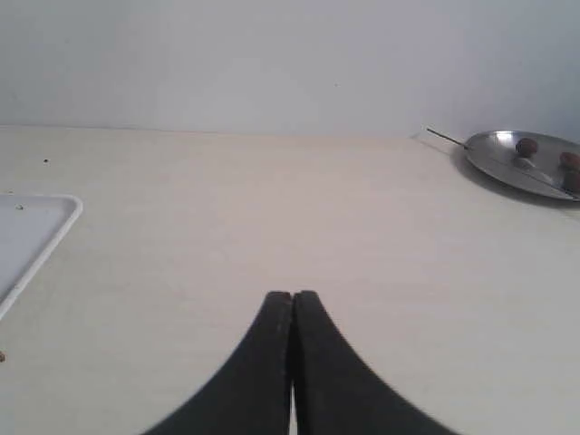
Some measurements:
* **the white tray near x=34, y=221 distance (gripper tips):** 41.6 centimetres
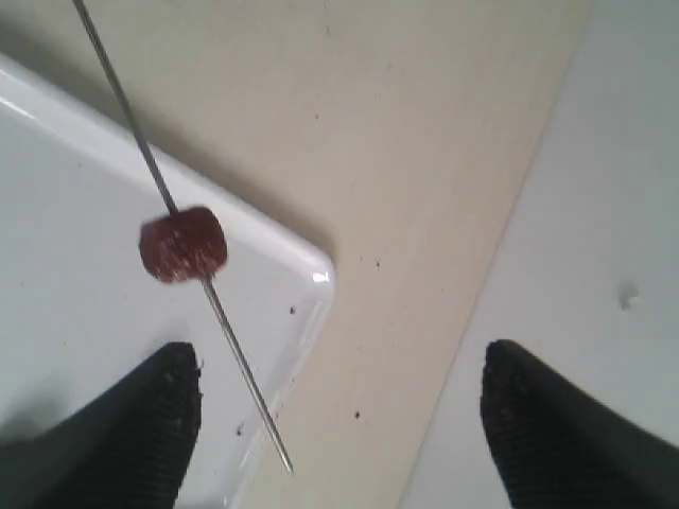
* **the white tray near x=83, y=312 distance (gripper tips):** 18.0 centimetres
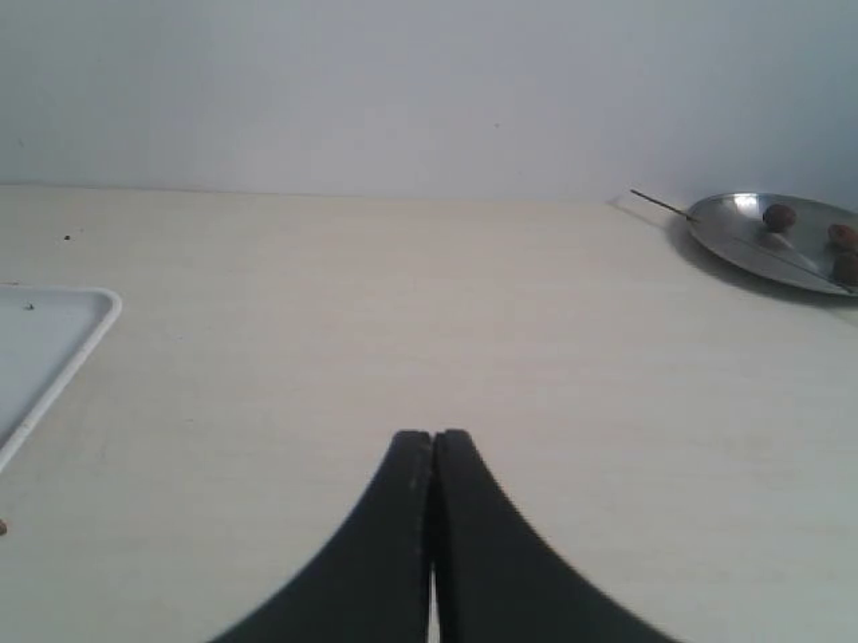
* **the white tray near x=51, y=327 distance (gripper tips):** 41.6 centimetres
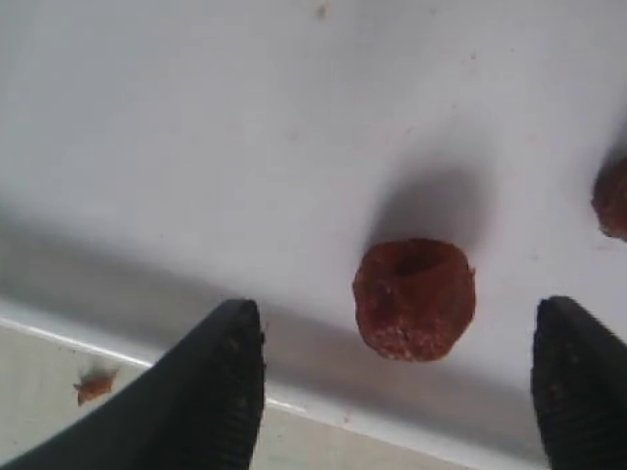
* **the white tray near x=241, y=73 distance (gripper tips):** 7.4 centimetres
